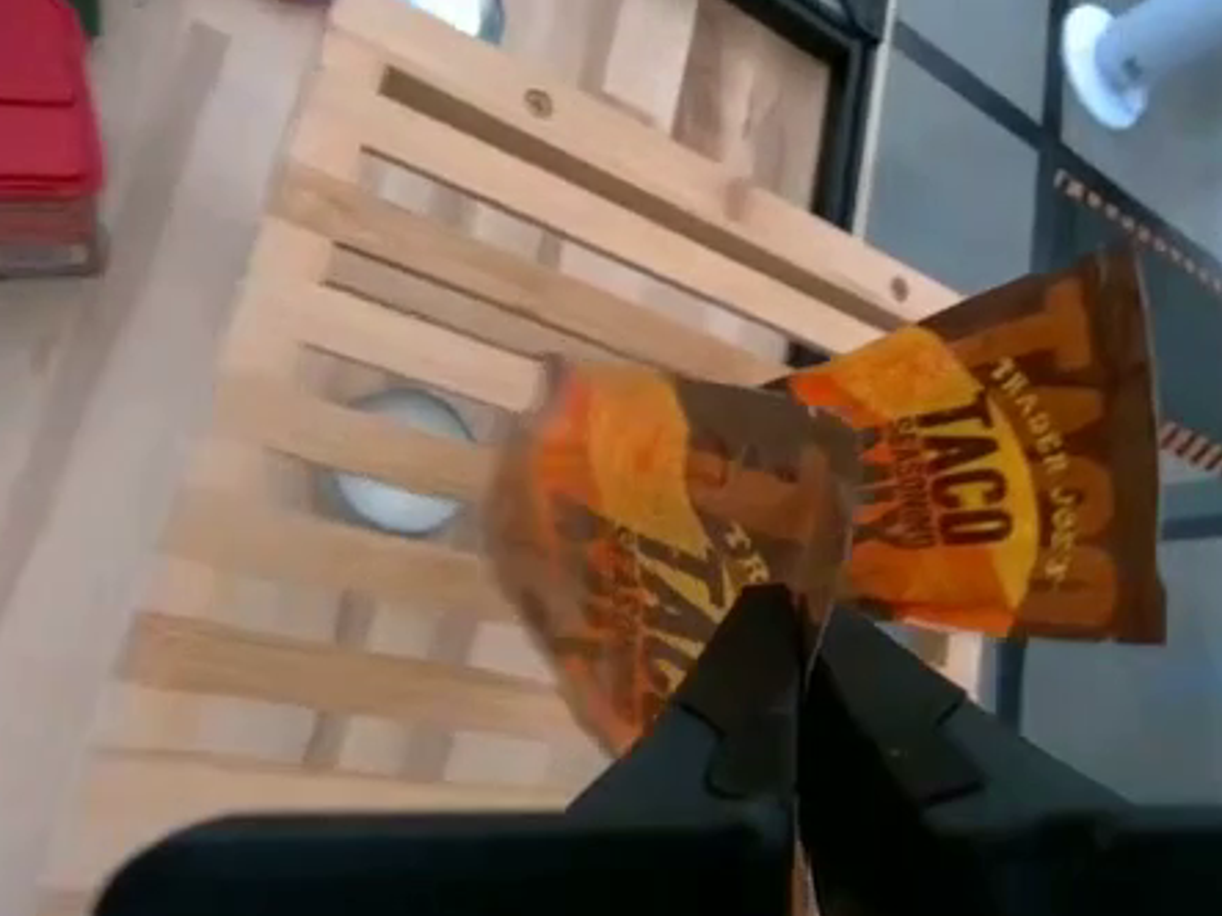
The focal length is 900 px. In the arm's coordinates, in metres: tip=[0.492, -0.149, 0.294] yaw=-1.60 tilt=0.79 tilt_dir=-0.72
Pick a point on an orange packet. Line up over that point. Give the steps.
Orange packet: pixel (657, 553)
Spot straight below the gripper: (638, 644)
Offset right in the picture: about -0.003 m
Offset up in the picture: about 0.013 m
Picture right, in the arm's axes = (cos(yaw), sin(yaw)) = (cos(-1.60), sin(-1.60)) = (-0.029, -1.000)
Picture up, in the arm's axes = (-sin(yaw), cos(yaw)) = (1.000, -0.029)
Move = offset right * picture right + offset up * picture up = -0.003 * (-0.029, -1.000) + 0.013 * (1.000, -0.029) = (0.013, 0.003) m
Target = tip + move = (0.492, -0.149) + (0.013, 0.003) = (0.505, -0.146) m
Length of the move = sqrt(0.013^2 + 0.003^2) = 0.013 m
Lined up already (within 0.02 m)? 0.013 < 0.02, so yes
